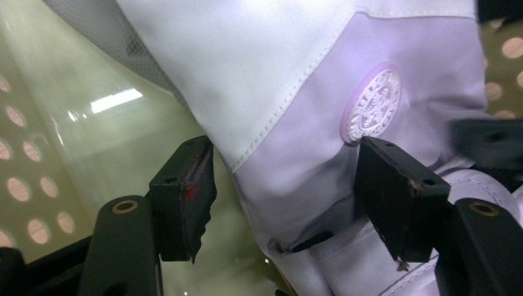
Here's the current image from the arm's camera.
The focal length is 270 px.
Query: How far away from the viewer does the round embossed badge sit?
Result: Approximately 84 millimetres.
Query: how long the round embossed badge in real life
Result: Approximately 27 millimetres.
